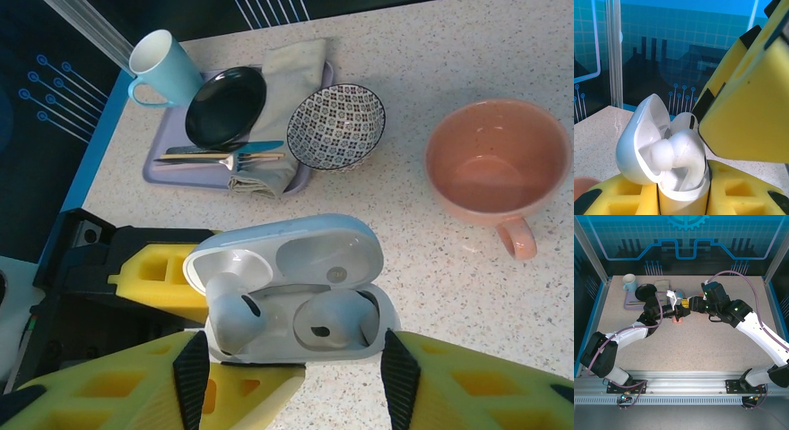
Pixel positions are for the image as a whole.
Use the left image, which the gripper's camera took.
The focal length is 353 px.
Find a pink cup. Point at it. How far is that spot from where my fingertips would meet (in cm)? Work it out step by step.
Where the fingertips would meet: pixel (293, 348), depth ≈ 9.3 cm
Pink cup: pixel (493, 165), depth ≈ 37.3 cm
Forward = object depth − fingertip depth = 37.3 − 9.3 = 28.0 cm
Right of the fingertips ≈ 21.9 cm
Down from the fingertips ≈ -9.2 cm
Distance = √(forward² + right² + down²) = √(28.0² + 21.9² + (-9.2)²) = 36.7 cm
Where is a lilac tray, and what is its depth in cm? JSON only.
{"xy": [199, 176], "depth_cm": 54.5}
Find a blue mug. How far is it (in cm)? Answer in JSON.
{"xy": [162, 68], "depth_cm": 52.7}
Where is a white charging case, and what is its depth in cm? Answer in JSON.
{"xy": [296, 269], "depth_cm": 10.6}
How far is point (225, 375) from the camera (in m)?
0.116
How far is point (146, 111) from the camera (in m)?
0.667
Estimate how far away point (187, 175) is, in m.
0.556
